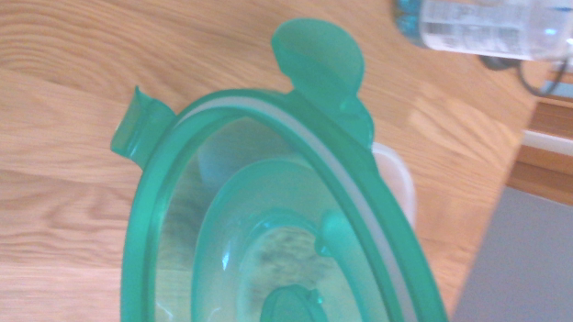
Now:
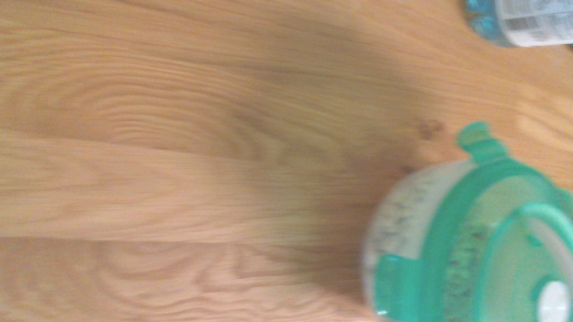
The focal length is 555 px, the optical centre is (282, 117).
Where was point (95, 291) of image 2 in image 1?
out of view
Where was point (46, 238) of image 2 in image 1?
out of view
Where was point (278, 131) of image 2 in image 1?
[180, 90]
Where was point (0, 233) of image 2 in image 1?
out of view
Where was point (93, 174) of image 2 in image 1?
out of view
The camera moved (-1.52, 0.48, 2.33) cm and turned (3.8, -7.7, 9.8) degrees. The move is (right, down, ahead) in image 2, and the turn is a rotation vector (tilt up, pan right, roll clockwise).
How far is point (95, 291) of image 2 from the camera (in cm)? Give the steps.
Match in image 1: out of view, so can't triangulate
Depth ≈ 29.6 cm
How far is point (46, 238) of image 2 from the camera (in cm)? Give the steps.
Match in image 1: out of view, so can't triangulate
Depth ≈ 28.0 cm
